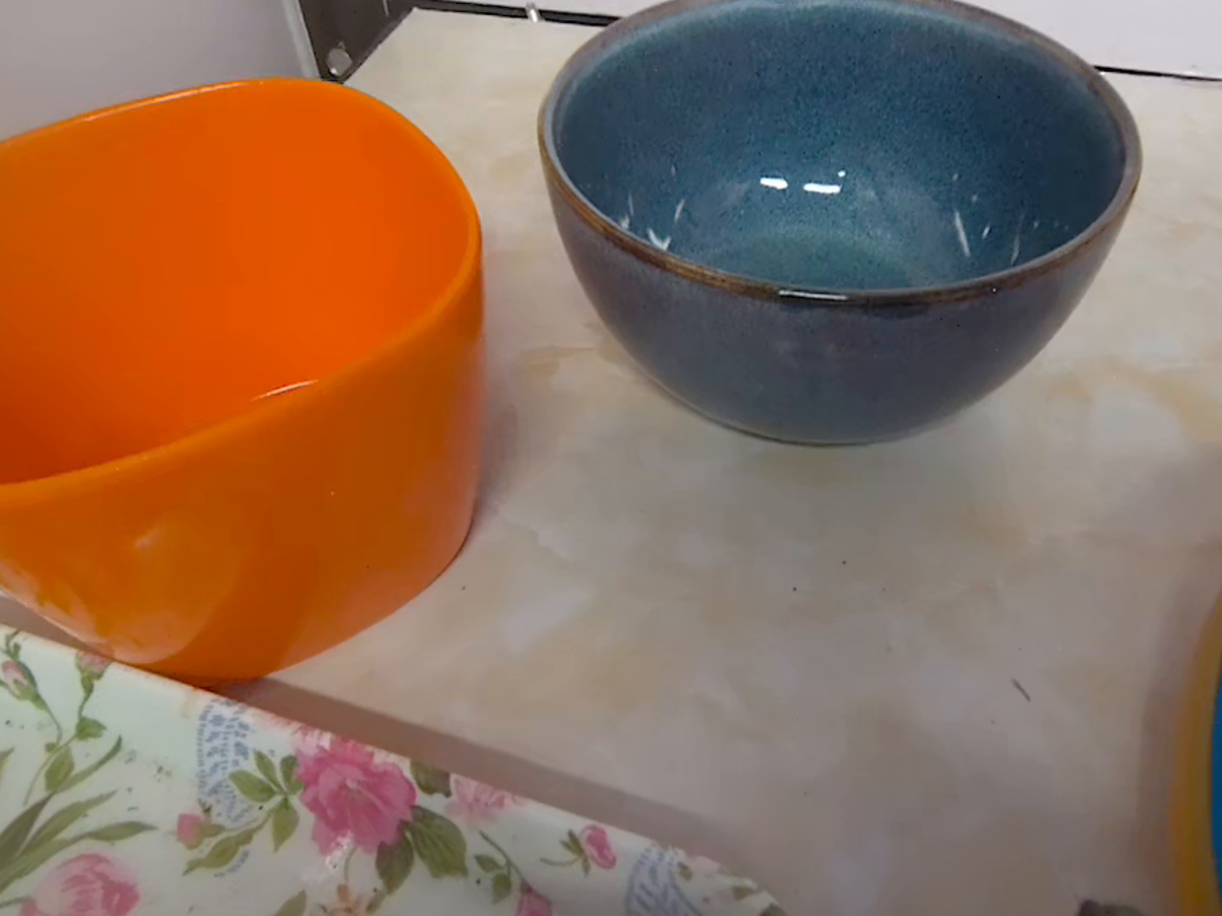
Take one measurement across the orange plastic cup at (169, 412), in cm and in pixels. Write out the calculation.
True size ~ 12.2 cm
Edges: (99, 111), (232, 677)
Apparent size = sqrt((232 - 99)**2 + (677 - 111)**2) = 581 px
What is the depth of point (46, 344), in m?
0.207
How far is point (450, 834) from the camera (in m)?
0.164
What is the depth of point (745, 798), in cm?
17.8
